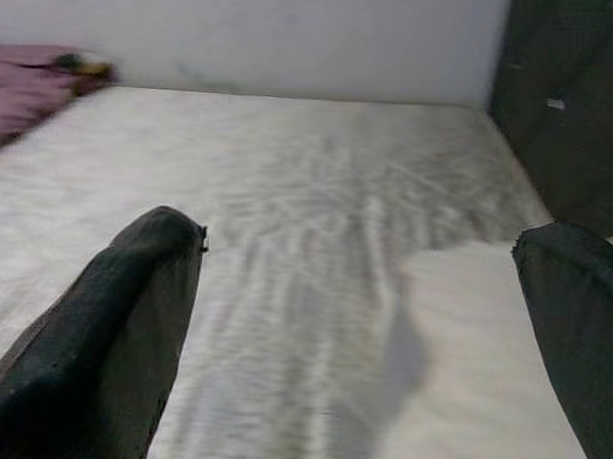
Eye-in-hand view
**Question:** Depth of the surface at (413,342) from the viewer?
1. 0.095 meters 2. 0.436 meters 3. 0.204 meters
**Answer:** 2

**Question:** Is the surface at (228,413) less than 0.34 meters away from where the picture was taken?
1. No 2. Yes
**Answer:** 1

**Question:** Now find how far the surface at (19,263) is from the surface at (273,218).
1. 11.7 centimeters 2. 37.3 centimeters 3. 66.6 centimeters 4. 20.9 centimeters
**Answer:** 2

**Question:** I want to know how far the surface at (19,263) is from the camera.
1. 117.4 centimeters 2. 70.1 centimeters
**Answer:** 2

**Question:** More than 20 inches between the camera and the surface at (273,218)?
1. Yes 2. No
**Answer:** 1

